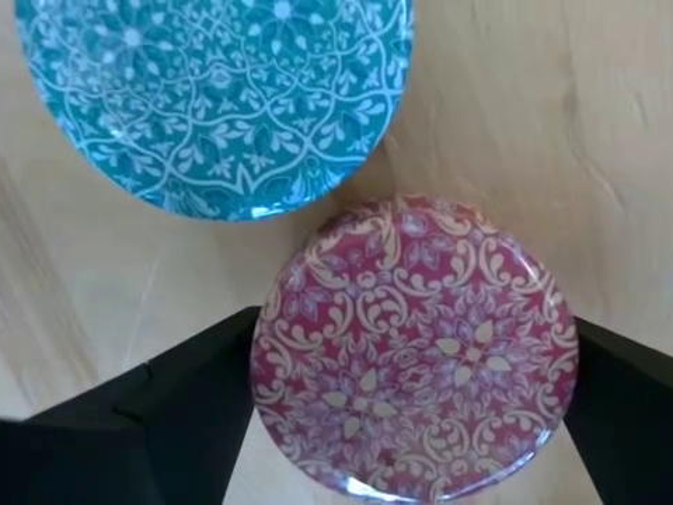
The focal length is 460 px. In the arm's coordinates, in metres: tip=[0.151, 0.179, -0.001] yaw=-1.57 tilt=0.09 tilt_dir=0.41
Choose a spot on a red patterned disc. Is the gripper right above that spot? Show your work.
Red patterned disc: pixel (412, 348)
Going straight down, the gripper lands at: (410, 328)
Error right in the image ≈ -0.001 m
Error up in the image ≈ 0.009 m (measured parallel to the ground, though from here the point appears below the landing spot)
Image right, in the arm's axes = (cos(yaw), sin(yaw)) = (cos(-1.57), sin(-1.57)) = (0.001, -1.000)
Image up, in the arm's axes = (-sin(yaw), cos(yaw)) = (1.000, 0.001)
Move = error right × image right + error up × image up = -0.001 × (0.001, -1.000) + 0.009 × (1.000, 0.001) = (0.009, 0.001) m
New position = tip + move = (0.151, 0.179) + (0.009, 0.001) = (0.160, 0.180) m
Distance to move = √(0.009² + 0.001²) = 0.009 m
Lined up (within 0.02 m)? 0.009 < 0.02, so yes
